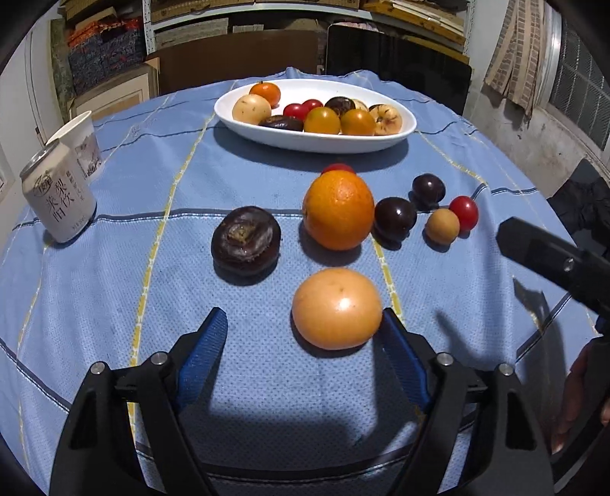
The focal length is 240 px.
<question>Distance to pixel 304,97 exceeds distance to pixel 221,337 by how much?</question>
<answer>212 mm</answer>
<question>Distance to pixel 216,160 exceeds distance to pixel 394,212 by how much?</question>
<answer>65 mm</answer>
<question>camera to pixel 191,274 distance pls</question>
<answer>135 mm</answer>
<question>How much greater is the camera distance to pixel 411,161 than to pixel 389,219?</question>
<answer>87 mm</answer>
